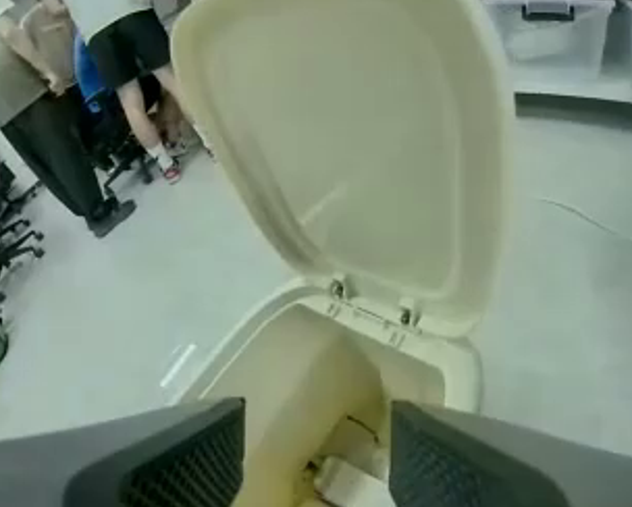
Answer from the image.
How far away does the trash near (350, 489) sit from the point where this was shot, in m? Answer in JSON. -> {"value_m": 0.411}
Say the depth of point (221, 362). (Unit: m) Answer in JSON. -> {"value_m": 0.272}
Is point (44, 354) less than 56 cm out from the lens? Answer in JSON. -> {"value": false}
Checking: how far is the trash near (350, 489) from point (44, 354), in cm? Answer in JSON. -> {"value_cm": 133.2}
